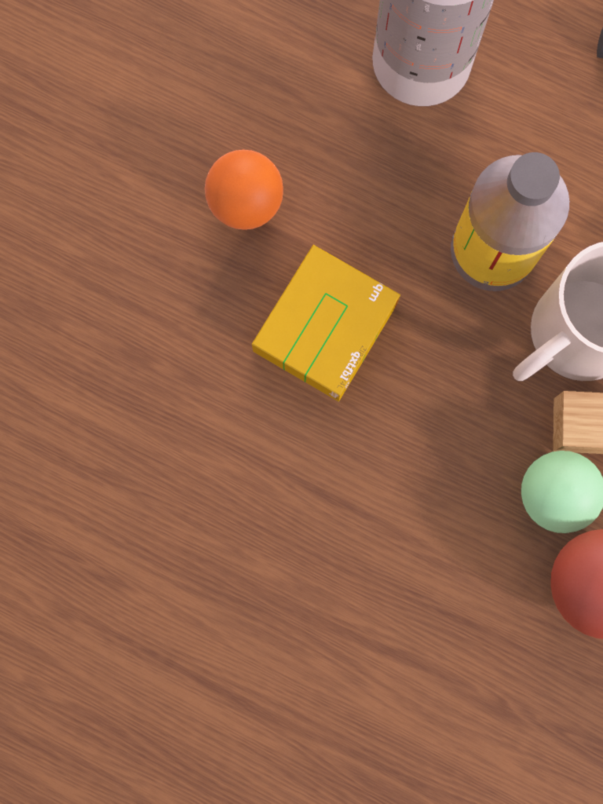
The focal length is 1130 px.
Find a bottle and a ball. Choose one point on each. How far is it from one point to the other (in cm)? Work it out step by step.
Bottle: at (509, 221), depth ≈ 71.9 cm
Ball: at (563, 491), depth ≈ 75.8 cm
Offset across the image ≈ 18.0 cm
Depth offset = 75.8 - 71.9 = 3.9 cm
Straight-line distance = sqrt(offset across the image^2 + depth offset^2) = sqrt(18.0^2 + 3.9^2) = 18.4 cm
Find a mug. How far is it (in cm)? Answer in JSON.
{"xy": [559, 327], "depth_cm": 75.7}
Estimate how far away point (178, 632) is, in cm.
79.8
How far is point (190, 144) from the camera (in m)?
0.857
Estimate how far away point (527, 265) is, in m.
0.782
